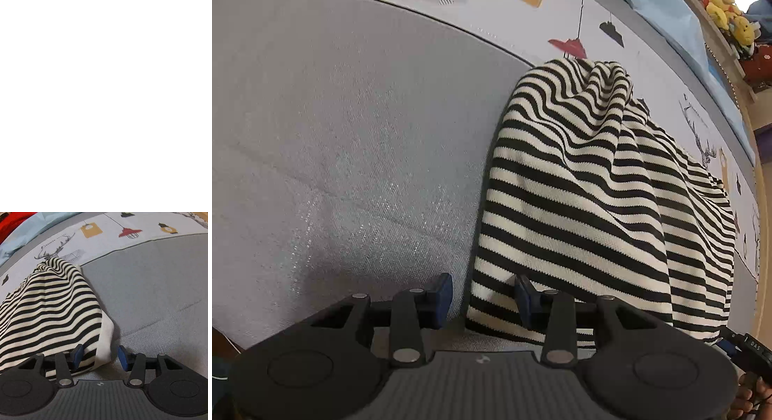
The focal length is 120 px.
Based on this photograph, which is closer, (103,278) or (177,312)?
(177,312)

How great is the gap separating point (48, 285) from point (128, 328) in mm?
189

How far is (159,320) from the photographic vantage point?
19.2cm

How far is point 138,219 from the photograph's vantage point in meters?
0.316

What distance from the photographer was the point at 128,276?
23.7 centimetres

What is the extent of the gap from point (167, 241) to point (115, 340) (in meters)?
0.298

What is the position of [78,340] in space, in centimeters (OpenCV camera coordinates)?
(-3.4, 3.3, 15.6)

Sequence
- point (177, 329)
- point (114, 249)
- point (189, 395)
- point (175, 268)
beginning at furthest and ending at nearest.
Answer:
1. point (114, 249)
2. point (175, 268)
3. point (177, 329)
4. point (189, 395)

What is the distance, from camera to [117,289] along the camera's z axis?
23.4cm

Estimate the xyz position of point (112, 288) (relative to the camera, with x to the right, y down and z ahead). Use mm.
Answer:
(18, -55, 237)

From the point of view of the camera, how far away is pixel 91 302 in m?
0.174

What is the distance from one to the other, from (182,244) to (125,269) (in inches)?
7.89

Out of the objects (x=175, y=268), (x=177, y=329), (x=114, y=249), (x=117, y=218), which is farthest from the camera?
(x=117, y=218)

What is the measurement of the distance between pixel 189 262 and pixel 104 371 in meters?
0.306

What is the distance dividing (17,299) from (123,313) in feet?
0.805

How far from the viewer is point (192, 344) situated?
16.0cm

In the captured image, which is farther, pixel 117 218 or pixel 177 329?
pixel 117 218

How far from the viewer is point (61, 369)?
68mm

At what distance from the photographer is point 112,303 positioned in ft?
0.740

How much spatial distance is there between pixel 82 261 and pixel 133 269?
13.7cm

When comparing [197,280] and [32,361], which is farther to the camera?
[197,280]

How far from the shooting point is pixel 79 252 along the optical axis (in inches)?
12.12

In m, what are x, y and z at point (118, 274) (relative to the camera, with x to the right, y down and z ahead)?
(0.033, -0.090, 0.246)
